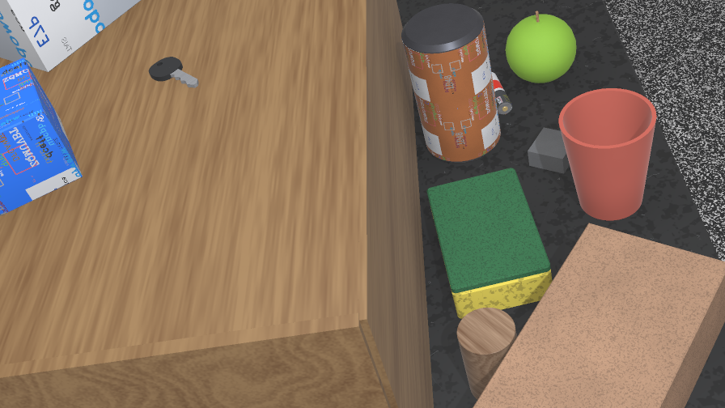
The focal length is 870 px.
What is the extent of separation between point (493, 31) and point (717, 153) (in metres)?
0.962

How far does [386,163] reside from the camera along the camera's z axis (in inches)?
21.44

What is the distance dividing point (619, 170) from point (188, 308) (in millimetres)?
344

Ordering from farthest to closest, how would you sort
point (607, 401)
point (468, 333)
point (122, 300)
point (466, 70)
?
point (466, 70)
point (468, 333)
point (607, 401)
point (122, 300)

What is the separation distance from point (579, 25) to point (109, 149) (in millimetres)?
514

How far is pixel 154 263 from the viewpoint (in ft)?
1.450

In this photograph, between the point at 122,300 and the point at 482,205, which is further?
the point at 482,205

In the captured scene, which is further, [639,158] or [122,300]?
[639,158]

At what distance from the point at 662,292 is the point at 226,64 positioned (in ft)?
1.013

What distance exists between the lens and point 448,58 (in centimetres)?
67.3

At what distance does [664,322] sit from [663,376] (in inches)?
1.52

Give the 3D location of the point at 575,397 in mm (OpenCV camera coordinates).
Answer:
(121, 110, 497)

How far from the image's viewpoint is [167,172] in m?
0.494

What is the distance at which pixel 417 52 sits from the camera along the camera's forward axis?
2.227ft

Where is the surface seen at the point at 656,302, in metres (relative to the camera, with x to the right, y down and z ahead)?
(0.179, 0.060, 0.531)

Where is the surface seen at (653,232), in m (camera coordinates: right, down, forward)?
(0.216, 0.021, 0.648)

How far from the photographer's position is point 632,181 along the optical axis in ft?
2.082

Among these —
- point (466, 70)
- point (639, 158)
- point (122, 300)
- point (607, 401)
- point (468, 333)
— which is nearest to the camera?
point (122, 300)

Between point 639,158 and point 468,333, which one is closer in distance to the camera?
point 468,333

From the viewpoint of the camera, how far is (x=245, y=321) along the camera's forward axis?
0.400 meters

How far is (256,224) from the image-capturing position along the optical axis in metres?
0.446

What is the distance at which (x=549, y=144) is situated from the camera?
28.30 inches

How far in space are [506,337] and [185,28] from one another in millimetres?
303
